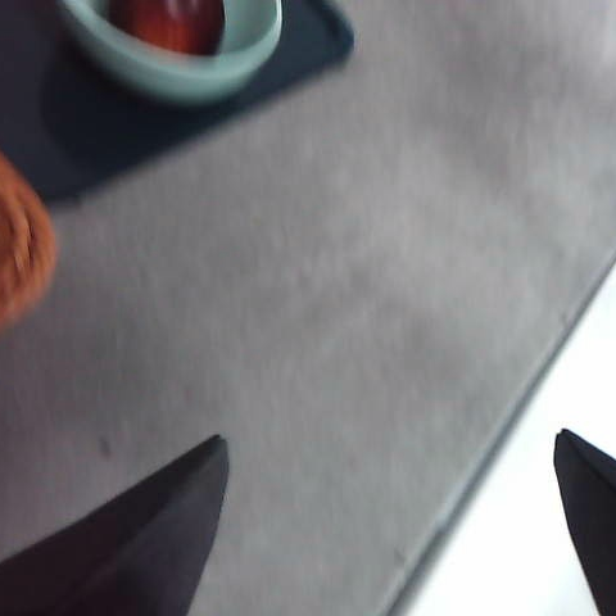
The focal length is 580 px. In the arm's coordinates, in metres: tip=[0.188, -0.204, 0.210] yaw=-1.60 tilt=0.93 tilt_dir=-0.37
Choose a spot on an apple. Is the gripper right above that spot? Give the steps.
Apple: pixel (185, 26)
Where the gripper would land: (227, 550)
Offset right in the image ≈ -0.070 m
Offset up in the image ≈ 0.258 m
Image right, in the arm's axes = (cos(yaw), sin(yaw)) = (cos(-1.60), sin(-1.60)) = (-0.029, -1.000)
Image up, in the arm's axes = (-sin(yaw), cos(yaw)) = (1.000, -0.029)
Move = offset right · image right + offset up · image up = -0.070 · (-0.029, -1.000) + 0.258 · (1.000, -0.029) = (0.260, 0.063) m
Target = tip + move = (0.188, -0.204) + (0.260, 0.063) = (0.448, -0.141) m
Distance to move = √(0.260² + 0.063²) = 0.268 m
Lined up (within 0.02 m)? 0.268 ≥ 0.02, so no
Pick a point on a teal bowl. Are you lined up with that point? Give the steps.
Teal bowl: pixel (166, 76)
Where the gripper would land: (227, 550)
Offset right in the image ≈ -0.073 m
Offset up in the image ≈ 0.231 m
Image right, in the arm's axes = (cos(yaw), sin(yaw)) = (cos(-1.60), sin(-1.60)) = (-0.029, -1.000)
Image up, in the arm's axes = (-sin(yaw), cos(yaw)) = (1.000, -0.029)
Move = offset right · image right + offset up · image up = -0.073 · (-0.029, -1.000) + 0.231 · (1.000, -0.029) = (0.233, 0.066) m
Target = tip + move = (0.188, -0.204) + (0.233, 0.066) = (0.421, -0.138) m
Distance to move = √(0.233² + 0.066²) = 0.242 m
Lined up (within 0.02 m)? 0.242 ≥ 0.02, so no
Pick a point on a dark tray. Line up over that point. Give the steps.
Dark tray: pixel (68, 127)
Where the gripper would land: (227, 550)
Offset right in the image ≈ -0.115 m
Offset up in the image ≈ 0.204 m
Image right, in the arm's axes = (cos(yaw), sin(yaw)) = (cos(-1.60), sin(-1.60)) = (-0.029, -1.000)
Image up, in the arm's axes = (-sin(yaw), cos(yaw)) = (1.000, -0.029)
Move = offset right · image right + offset up · image up = -0.115 · (-0.029, -1.000) + 0.204 · (1.000, -0.029) = (0.207, 0.109) m
Target = tip + move = (0.188, -0.204) + (0.207, 0.109) = (0.395, -0.095) m
Distance to move = √(0.207² + 0.109²) = 0.234 m
Lined up before moving (within 0.02 m)? 0.234 ≥ 0.02, so no
